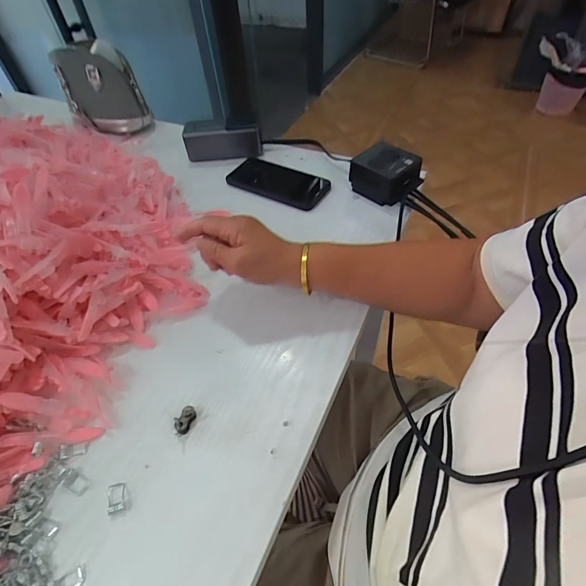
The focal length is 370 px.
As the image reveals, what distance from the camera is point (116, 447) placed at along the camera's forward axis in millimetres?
330

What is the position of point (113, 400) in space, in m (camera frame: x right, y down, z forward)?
(-0.175, 0.105, 0.356)

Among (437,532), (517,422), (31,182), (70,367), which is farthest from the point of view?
(31,182)

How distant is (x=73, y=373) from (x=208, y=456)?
162 mm

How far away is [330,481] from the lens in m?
0.48

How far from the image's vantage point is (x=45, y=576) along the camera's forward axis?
0.27 meters

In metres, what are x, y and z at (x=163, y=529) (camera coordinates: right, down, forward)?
(-0.102, 0.186, 0.287)

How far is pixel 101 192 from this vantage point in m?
0.49

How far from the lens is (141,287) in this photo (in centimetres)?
41.9

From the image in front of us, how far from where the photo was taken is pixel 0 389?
333 millimetres

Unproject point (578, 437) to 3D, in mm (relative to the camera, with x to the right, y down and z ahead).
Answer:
(143, 72, 183)

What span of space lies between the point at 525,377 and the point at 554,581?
10.6 centimetres

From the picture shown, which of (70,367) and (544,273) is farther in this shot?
(70,367)

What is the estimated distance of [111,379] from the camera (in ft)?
1.21

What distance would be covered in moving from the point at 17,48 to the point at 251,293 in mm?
2086

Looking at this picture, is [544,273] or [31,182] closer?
[544,273]

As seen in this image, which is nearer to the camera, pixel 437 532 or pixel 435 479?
pixel 437 532

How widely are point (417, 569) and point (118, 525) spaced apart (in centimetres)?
22.5

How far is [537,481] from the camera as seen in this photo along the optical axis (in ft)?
0.62

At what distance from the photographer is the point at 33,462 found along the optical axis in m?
0.31

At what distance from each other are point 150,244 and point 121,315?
95mm

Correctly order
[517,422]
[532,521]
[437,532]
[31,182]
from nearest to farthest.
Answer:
[532,521], [517,422], [437,532], [31,182]

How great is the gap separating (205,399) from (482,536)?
246 millimetres
